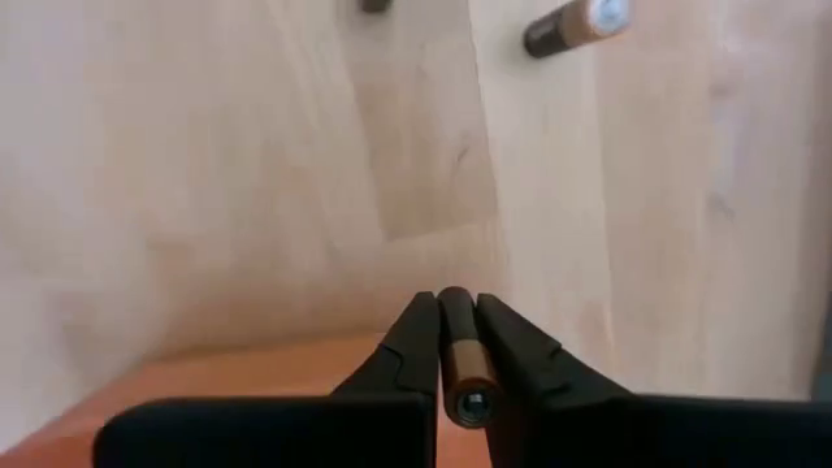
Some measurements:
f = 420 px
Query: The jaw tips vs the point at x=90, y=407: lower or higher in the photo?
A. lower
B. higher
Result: B
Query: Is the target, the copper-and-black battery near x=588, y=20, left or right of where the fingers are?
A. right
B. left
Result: A
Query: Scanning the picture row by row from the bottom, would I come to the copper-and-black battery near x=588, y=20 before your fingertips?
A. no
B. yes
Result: A
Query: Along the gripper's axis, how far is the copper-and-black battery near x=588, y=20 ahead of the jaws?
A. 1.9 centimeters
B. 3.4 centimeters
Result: B
